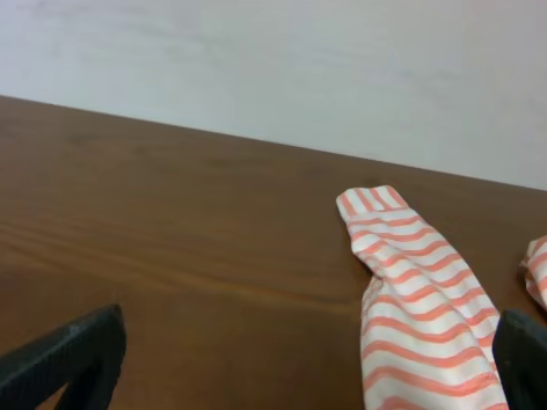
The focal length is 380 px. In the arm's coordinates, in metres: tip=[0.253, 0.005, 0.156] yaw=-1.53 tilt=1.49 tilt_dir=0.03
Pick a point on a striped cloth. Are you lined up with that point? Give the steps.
Striped cloth: pixel (430, 315)
Where the gripper would land, going straight down: below the picture
Error right in the picture ≈ 0.121 m
Error up in the picture ≈ 0.166 m
Picture right, in the arm's axes = (cos(yaw), sin(yaw)) = (cos(-1.53), sin(-1.53)) = (0.041, -0.999)
Picture up, in the arm's axes = (-sin(yaw), cos(yaw)) = (0.999, 0.041)
Move = error right × picture right + error up × picture up = 0.121 × (0.041, -0.999) + 0.166 × (0.999, 0.041) = (0.171, -0.114) m
Goal = tip + move = (0.253, 0.005) + (0.171, -0.114) = (0.424, -0.109) m
Length of the move = √(0.171² + (-0.114)²) = 0.206 m
Lined up (within 0.02 m)? 0.206 ≥ 0.02, so no
